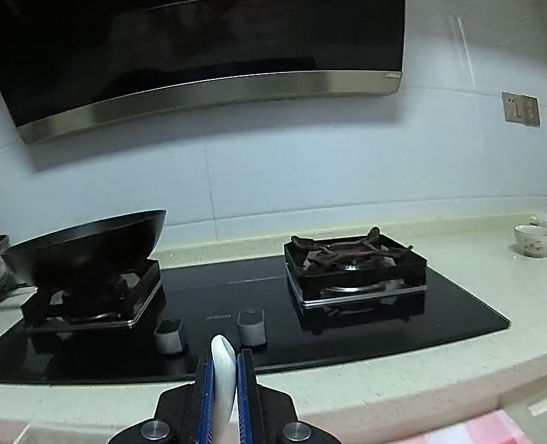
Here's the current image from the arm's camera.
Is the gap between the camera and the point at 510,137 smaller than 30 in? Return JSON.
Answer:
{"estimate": false}
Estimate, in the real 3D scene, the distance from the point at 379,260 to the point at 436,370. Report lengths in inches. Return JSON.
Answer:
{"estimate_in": 10.0}
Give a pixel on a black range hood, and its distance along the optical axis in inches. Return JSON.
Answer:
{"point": [188, 10], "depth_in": 23.6}
